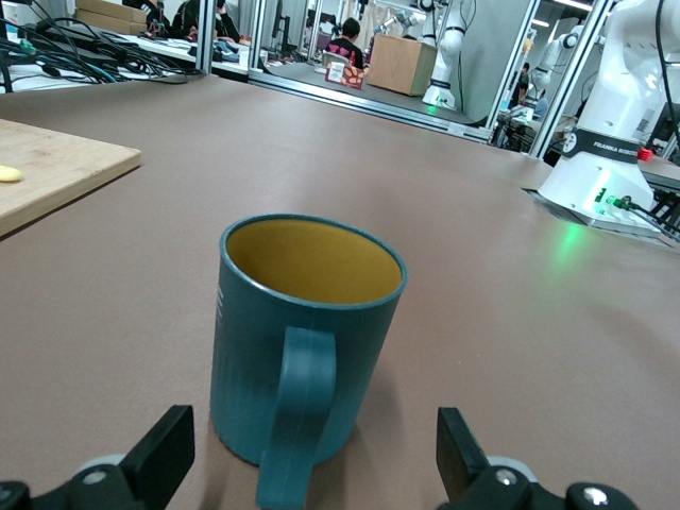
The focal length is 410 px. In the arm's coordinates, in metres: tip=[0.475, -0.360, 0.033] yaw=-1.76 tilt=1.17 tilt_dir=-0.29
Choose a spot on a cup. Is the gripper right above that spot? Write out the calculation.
Cup: pixel (303, 339)
Where the gripper would land: (317, 415)
Offset right in the image ≈ -0.012 m
Offset up in the image ≈ -0.006 m (measured parallel to the ground, though from here the point appears above the landing spot)
Image right, in the arm's axes = (cos(yaw), sin(yaw)) = (cos(-1.76), sin(-1.76)) = (-0.188, -0.982)
Image up, in the arm's axes = (-sin(yaw), cos(yaw)) = (0.982, -0.188)
Move = offset right × image right + offset up × image up = -0.012 × (-0.188, -0.982) + (-0.006) × (0.982, -0.188) = (-0.004, 0.013) m
Target = tip + move = (0.475, -0.360) + (-0.004, 0.013) = (0.471, -0.347) m
Distance to move = √((-0.004)² + 0.013²) = 0.014 m
Lined up (within 0.02 m)? 0.014 < 0.02, so yes
